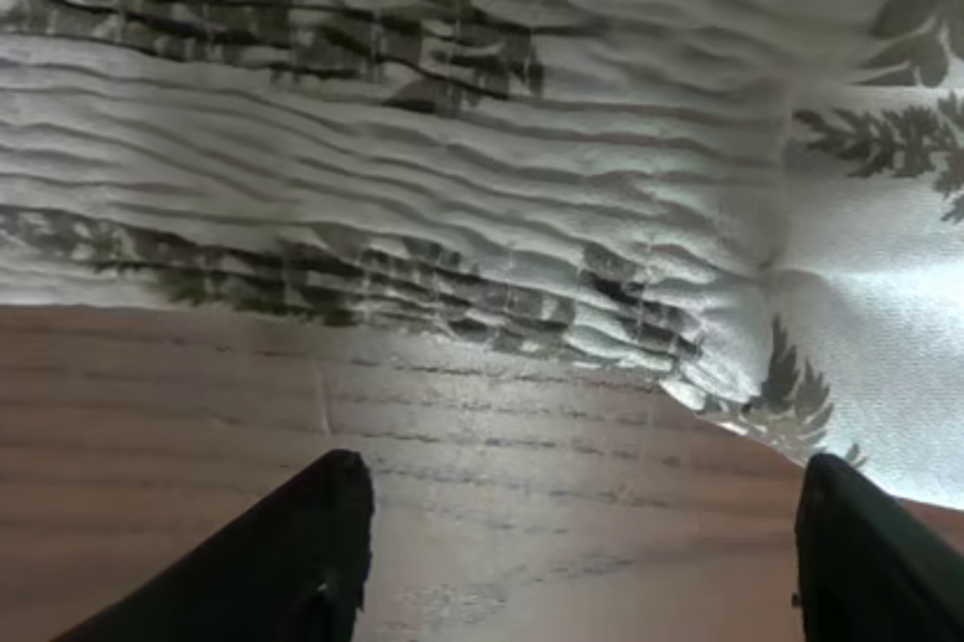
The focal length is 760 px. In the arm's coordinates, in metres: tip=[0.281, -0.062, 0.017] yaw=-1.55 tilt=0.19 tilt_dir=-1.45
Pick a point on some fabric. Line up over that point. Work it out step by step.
Fabric: at (452, 115)
Where the gripper would land: (532, 355)
Offset right in the image ≈ -0.010 m
Offset up in the image ≈ 0.041 m
Image right, in the arm's axes = (cos(yaw), sin(yaw)) = (cos(-1.55), sin(-1.55)) = (0.021, -1.000)
Image up, in the arm's axes = (-sin(yaw), cos(yaw)) = (1.000, 0.021)
Move = offset right × image right + offset up × image up = -0.010 × (0.021, -1.000) + 0.041 × (1.000, 0.021) = (0.041, 0.011) m
New position = tip + move = (0.281, -0.062) + (0.041, 0.011) = (0.322, -0.051) m
Distance to move = √(0.041² + 0.011²) = 0.042 m
Lined up before the move (within 0.02 m)? 0.042 ≥ 0.02, so no
